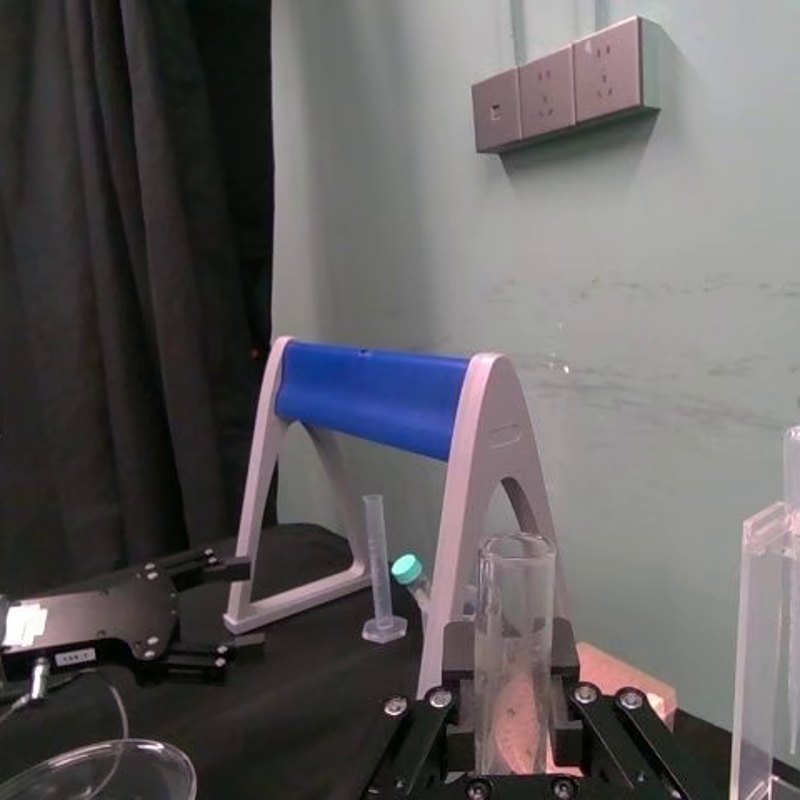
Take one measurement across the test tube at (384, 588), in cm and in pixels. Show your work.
True size ≈ 11.6 cm
Opposite edges: (384, 515), (384, 642)
Size in the image = 642 − 515 = 127 px
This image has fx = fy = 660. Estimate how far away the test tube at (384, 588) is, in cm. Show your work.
Distance = focal length × true size / size in the image = 660 × 11.6 / 127 = 60.3 cm
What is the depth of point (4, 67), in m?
1.002
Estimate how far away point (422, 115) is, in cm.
98.7
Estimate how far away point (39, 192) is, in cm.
103.1
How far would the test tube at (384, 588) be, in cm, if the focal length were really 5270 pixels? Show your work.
Distance = focal length × true size / size in the image = 5270 × 11.6 / 127 = 481.4 cm
